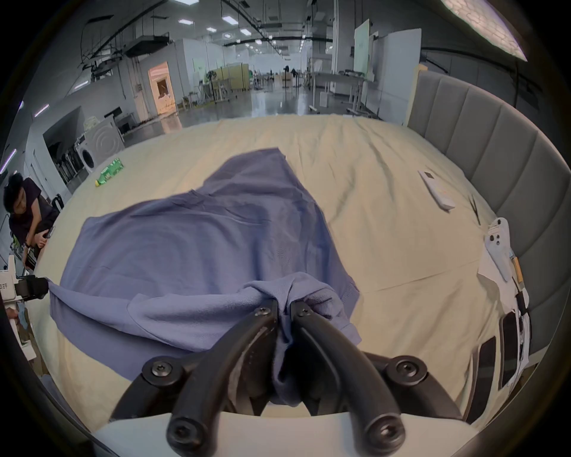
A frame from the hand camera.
**Question:** nearer the camera? the spot at pixel (278, 226) or the spot at pixel (314, 149)
**Answer:** The spot at pixel (278, 226).

**Question:** When you look at this picture and think about how far things are from the camera, which would you say is nearer, the spot at pixel (178, 157) or the spot at pixel (218, 293)?
**Answer:** The spot at pixel (218, 293).

**Question:** Can you see whether the spot at pixel (177, 151) or the spot at pixel (348, 86) is farther from the camera?
**Answer:** The spot at pixel (348, 86).

**Question:** What depth would a depth sensor at the camera report for the spot at pixel (301, 99)?
**Answer:** ~3.372 meters.

